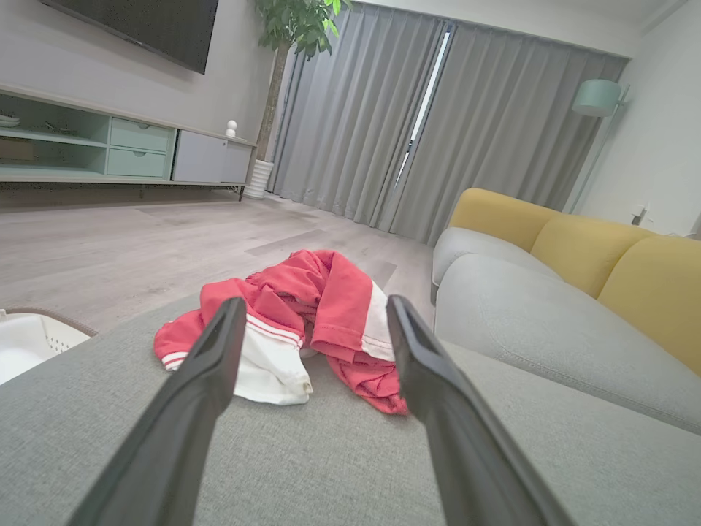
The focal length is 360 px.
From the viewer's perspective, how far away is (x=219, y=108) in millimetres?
2851

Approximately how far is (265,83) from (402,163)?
1529 millimetres

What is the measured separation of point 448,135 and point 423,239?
3.334 feet

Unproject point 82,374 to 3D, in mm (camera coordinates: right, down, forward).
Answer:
(-204, 85, 246)

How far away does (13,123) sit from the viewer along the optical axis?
1.330m

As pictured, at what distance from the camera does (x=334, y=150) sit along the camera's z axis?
12.459 ft

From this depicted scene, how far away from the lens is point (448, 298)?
125.8 centimetres

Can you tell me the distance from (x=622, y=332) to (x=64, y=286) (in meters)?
1.547

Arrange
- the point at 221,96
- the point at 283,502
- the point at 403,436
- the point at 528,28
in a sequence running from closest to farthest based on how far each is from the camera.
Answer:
1. the point at 283,502
2. the point at 403,436
3. the point at 221,96
4. the point at 528,28

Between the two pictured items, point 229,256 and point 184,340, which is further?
point 229,256

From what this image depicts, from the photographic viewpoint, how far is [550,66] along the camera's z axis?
329.0 centimetres

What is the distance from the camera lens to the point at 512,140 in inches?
135.75

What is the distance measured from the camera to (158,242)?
153.9cm

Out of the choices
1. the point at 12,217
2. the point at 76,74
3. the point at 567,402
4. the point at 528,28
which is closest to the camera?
the point at 567,402

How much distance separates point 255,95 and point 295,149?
0.745 m

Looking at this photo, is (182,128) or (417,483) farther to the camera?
(182,128)

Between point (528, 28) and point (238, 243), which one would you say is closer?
point (238, 243)

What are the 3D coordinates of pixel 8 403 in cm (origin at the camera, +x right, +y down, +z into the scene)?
(-22.2, 9.1, 20.0)

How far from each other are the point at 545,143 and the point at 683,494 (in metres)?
3.629

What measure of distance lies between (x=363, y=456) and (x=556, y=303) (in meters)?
0.966

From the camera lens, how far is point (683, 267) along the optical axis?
3.879 feet

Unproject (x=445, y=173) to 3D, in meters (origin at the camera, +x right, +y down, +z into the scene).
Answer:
(0.918, -0.868, 3.622)

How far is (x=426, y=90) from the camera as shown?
11.645 ft
